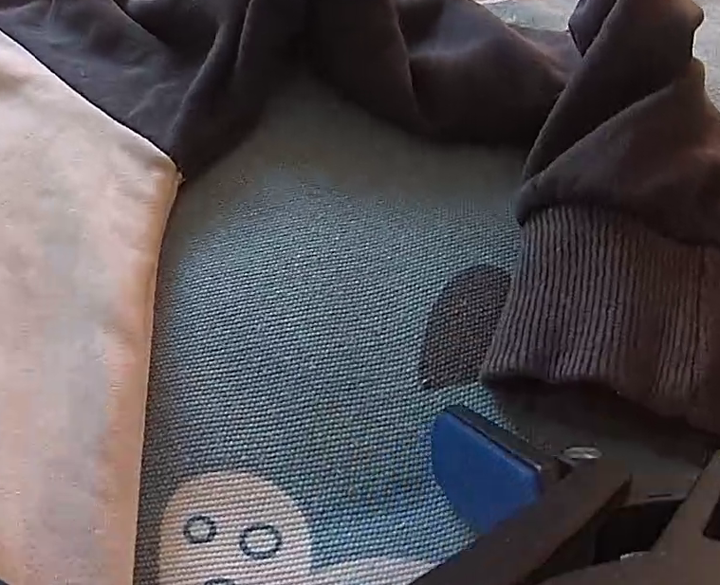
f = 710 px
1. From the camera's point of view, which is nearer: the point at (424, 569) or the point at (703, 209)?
The point at (424, 569) is closest.
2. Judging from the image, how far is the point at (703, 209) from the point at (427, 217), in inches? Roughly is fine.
I get 3 in.
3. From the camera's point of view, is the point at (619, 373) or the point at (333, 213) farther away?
Looks like the point at (333, 213).
